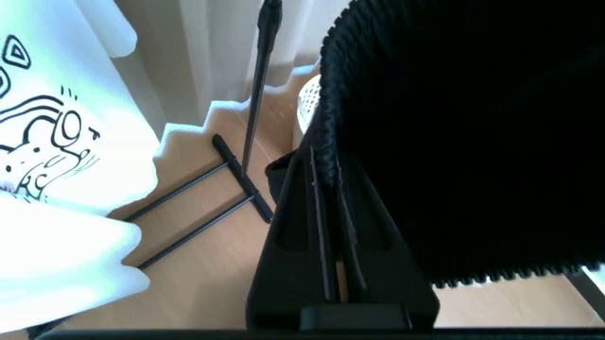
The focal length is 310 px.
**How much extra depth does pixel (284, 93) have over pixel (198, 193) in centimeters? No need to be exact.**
About 22 centimeters

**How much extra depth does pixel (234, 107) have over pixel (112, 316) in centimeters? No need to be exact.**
About 31 centimeters

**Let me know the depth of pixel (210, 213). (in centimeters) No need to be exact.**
About 113 centimeters

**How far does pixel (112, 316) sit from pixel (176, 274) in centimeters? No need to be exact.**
About 22 centimeters

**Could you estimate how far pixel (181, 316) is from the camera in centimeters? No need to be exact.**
About 99 centimeters

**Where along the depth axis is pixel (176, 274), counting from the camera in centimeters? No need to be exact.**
About 104 centimeters

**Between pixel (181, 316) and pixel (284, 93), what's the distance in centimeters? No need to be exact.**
About 96 centimeters

